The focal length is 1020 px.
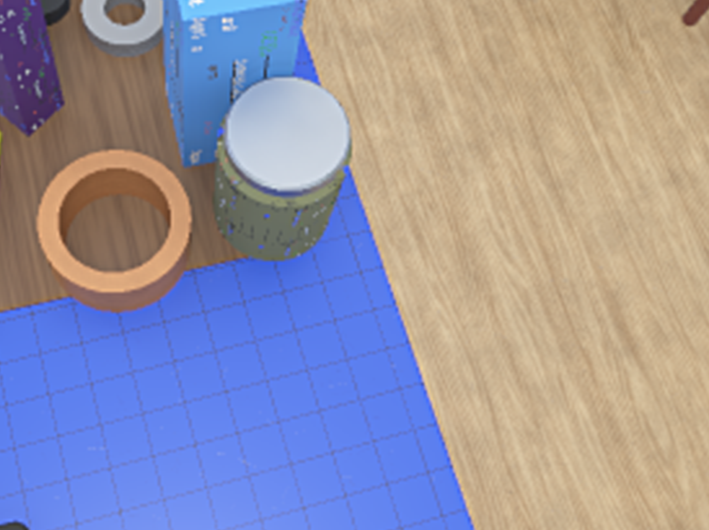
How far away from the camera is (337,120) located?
0.630 metres

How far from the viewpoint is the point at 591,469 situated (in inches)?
63.85

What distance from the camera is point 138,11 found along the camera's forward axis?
780 millimetres

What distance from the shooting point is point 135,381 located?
69.2 cm

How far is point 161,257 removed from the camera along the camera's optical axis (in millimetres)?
670

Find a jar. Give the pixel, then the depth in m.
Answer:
(280, 166), 0.614 m

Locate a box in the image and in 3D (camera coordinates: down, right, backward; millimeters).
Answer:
(226, 16), at (-140, -72, -564)

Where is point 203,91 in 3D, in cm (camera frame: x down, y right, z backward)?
(-11.1, -9.7, -64.0)

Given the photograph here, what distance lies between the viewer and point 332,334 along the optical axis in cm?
72.4

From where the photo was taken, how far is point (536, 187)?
176.3 cm

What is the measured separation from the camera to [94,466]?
67.0cm
